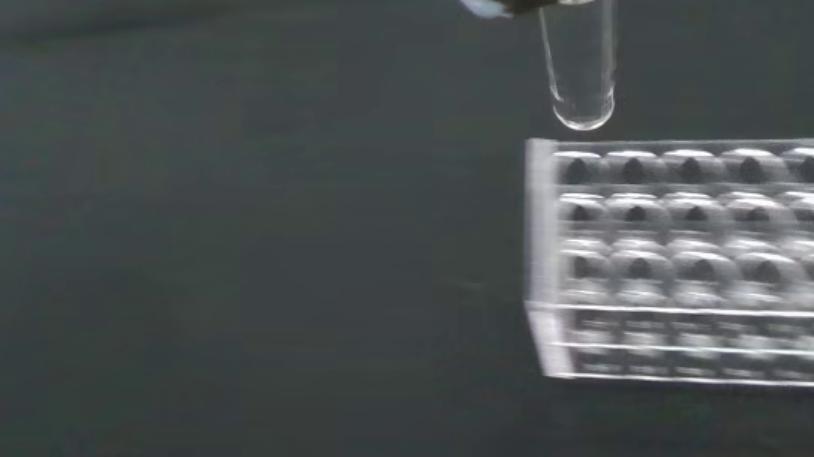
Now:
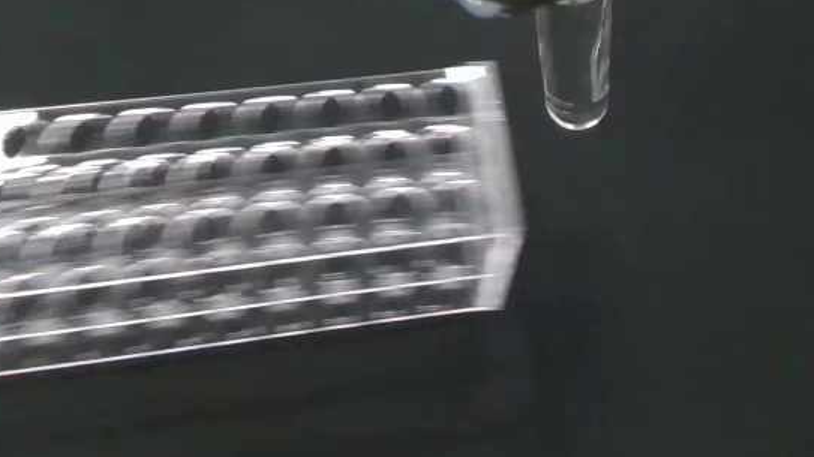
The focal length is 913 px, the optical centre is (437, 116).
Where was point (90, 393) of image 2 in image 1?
[729, 409]
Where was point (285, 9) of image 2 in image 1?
out of view
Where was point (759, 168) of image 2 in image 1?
out of view
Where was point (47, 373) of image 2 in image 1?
[685, 383]
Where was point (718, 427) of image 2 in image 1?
out of view
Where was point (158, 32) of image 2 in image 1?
[745, 73]
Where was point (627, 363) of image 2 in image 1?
out of view
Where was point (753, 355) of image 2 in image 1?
out of view
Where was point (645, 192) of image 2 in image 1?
out of view
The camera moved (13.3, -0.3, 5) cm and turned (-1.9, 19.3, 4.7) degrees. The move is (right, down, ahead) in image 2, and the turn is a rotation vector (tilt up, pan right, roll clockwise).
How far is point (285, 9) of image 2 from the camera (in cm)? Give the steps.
Match in image 1: out of view, so can't triangulate
Estimated depth ≈ 48.5 cm
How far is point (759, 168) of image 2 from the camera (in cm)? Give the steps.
Match in image 1: out of view, so can't triangulate
Estimated depth ≈ 44.5 cm
